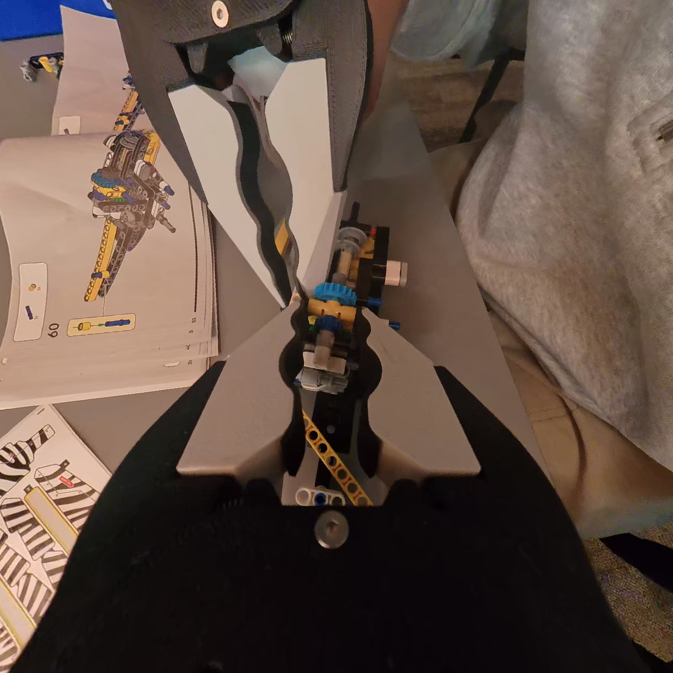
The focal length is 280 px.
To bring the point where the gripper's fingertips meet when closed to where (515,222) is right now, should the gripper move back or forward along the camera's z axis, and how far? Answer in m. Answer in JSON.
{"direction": "forward", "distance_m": 0.054}

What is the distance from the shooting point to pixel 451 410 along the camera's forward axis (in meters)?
0.078

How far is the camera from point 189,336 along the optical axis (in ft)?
0.614

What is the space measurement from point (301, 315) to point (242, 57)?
103 mm

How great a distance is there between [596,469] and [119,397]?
1.087 feet

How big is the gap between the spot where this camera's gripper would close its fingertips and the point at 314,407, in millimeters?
56

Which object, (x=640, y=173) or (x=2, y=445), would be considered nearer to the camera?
(x=640, y=173)

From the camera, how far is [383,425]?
7.4cm

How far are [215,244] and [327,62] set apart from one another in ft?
0.486

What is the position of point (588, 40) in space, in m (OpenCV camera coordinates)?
(0.129, -0.152, 0.144)

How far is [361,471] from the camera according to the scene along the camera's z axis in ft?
0.545

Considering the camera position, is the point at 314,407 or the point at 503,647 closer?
the point at 503,647

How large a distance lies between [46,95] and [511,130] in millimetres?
410

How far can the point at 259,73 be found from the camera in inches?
4.45

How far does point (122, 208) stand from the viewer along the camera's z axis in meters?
0.199

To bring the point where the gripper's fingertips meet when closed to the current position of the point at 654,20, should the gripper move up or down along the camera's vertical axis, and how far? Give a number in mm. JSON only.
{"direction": "up", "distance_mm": 119}

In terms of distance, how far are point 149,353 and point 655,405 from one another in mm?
270

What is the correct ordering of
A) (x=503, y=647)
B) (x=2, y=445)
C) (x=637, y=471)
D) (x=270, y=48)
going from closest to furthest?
(x=503, y=647) < (x=270, y=48) < (x=2, y=445) < (x=637, y=471)

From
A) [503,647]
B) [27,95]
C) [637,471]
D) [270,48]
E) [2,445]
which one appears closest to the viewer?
[503,647]

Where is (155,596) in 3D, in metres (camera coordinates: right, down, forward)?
(-0.027, 0.039, 0.043)

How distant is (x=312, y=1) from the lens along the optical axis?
88 mm

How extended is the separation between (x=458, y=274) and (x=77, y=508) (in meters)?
0.278

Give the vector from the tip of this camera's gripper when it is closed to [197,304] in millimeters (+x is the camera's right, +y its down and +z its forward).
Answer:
(-96, -8, 41)

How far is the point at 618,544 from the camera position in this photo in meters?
0.338

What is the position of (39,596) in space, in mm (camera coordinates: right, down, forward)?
(-151, 132, 143)

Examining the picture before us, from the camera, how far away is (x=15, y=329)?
18.5 cm

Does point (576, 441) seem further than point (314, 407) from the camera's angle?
Yes
